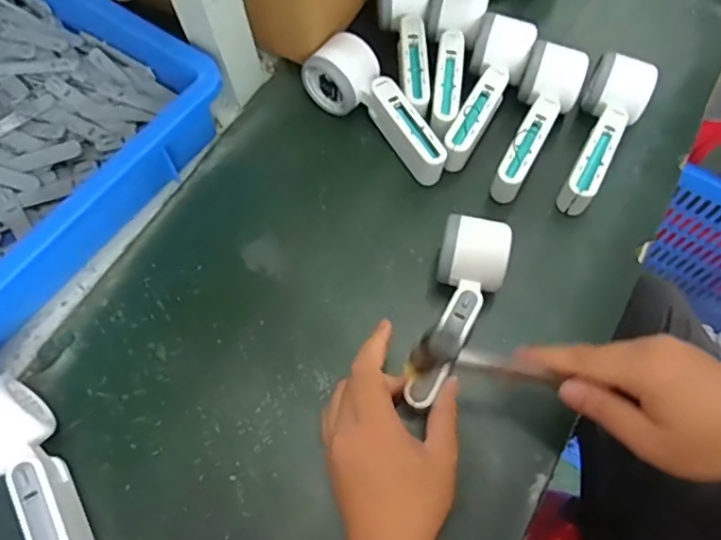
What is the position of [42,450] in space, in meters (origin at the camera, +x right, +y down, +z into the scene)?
(-0.231, 0.134, 0.413)

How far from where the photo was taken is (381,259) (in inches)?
19.46

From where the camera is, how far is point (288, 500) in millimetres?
412

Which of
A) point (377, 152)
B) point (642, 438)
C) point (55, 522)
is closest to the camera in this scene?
point (642, 438)

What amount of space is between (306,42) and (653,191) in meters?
0.36

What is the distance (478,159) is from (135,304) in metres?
0.34

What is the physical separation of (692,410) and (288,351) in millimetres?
301

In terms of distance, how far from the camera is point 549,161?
0.54 meters

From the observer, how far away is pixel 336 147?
54.2cm

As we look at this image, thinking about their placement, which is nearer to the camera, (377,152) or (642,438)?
(642,438)

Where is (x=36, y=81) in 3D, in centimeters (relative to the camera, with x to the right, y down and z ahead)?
(-29.5, -17.2, 53.5)

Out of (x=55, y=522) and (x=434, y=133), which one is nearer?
(x=55, y=522)

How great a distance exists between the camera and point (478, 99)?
510 millimetres

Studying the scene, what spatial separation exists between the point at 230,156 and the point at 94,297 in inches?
6.86

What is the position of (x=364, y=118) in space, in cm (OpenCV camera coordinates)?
(0.6, -14.9, 55.0)

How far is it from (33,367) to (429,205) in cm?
36.4

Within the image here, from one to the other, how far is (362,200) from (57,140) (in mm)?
277

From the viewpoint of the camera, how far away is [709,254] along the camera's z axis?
1.06m

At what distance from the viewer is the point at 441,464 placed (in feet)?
1.24

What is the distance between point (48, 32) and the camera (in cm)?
55.0

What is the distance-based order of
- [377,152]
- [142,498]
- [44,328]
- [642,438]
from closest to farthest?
[642,438], [142,498], [44,328], [377,152]

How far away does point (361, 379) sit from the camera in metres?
0.37

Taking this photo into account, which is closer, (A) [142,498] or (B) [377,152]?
(A) [142,498]
